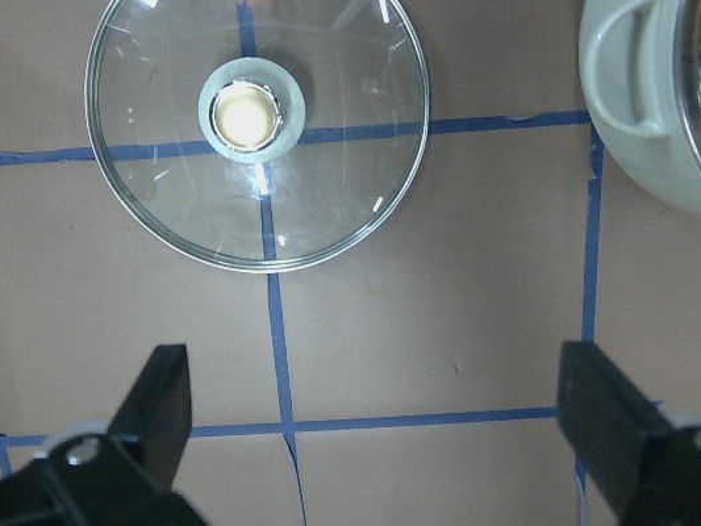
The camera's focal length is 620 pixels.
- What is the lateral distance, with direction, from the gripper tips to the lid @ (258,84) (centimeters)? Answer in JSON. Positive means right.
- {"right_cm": -5.9}
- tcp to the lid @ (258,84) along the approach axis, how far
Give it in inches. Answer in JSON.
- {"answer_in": 9.0}
